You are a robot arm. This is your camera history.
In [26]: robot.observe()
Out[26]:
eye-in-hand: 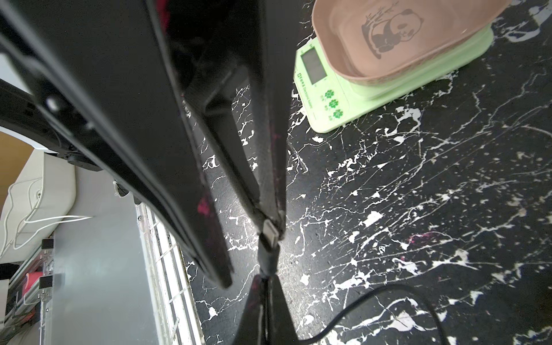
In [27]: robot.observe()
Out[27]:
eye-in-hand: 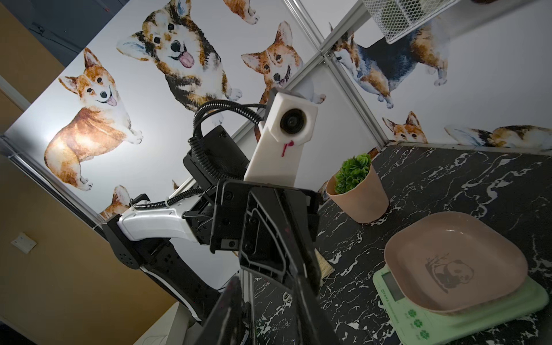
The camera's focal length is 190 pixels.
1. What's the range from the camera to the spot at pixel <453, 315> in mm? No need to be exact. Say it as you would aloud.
two hundred fifty-six millimetres
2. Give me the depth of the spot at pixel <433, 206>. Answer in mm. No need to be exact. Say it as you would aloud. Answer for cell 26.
one hundred ninety-three millimetres
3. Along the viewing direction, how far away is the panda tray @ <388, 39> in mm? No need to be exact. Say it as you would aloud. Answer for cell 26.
two hundred nine millimetres
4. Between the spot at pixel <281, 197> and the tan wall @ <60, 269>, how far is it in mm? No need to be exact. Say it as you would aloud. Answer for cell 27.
one thousand three hundred thirty-one millimetres
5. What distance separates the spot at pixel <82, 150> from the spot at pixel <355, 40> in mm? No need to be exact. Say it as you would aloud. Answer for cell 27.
one thousand one millimetres
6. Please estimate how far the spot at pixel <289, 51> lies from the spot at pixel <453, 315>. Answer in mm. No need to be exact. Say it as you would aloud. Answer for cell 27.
seven hundred seventy-seven millimetres
